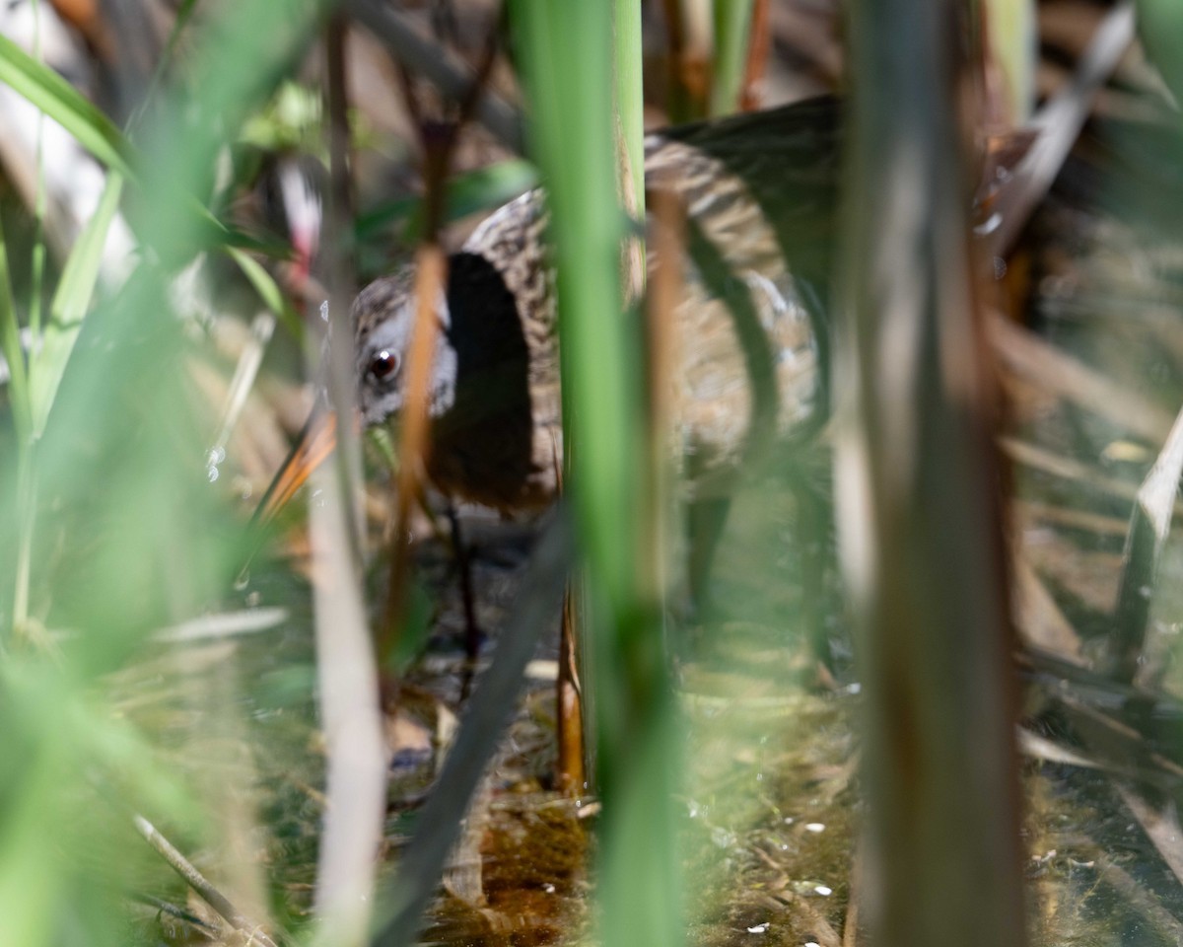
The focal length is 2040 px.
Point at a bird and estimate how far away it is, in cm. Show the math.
Pixel: (714, 315)
Opposite edges: (268, 495), (832, 220)
Size in the image = √((832 - 268)² + (495 - 220)²) = 627 px
Physical size ≈ 19.4 cm
Depth = focal length · physical size / size in the image = 2040 · 19.4 / 627 = 63.1 cm
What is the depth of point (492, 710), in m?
0.346
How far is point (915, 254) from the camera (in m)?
0.311
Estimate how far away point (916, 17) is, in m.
0.312
